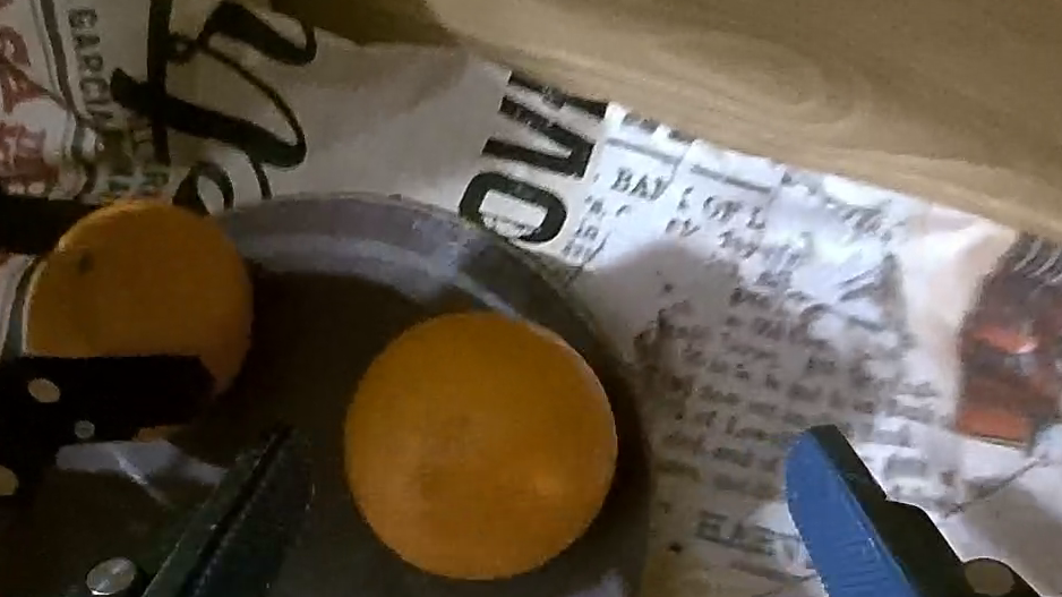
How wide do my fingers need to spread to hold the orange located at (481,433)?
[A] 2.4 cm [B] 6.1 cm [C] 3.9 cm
[B]
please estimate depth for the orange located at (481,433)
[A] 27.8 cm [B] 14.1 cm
[B]
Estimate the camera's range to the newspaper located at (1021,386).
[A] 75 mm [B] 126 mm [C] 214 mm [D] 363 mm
[C]
